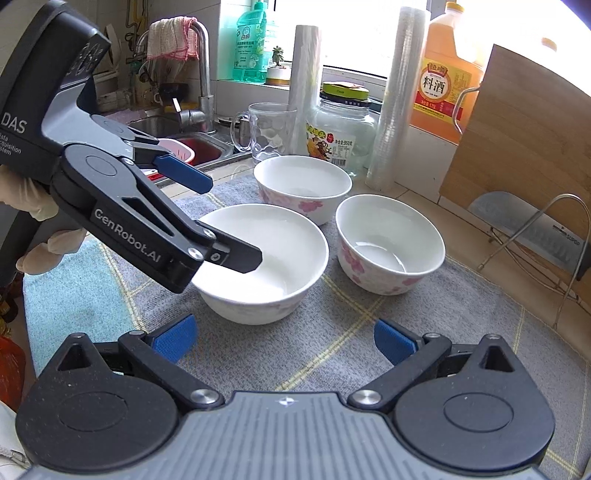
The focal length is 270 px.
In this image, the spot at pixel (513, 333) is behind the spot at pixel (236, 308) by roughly 0.038 m.
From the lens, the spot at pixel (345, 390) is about 0.173 m away.
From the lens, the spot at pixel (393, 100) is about 0.321 m away.
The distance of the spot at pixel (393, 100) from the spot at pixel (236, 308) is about 0.343 m.
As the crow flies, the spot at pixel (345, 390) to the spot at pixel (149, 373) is 0.150 m.
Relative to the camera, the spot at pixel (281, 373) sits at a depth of 0.181 m.
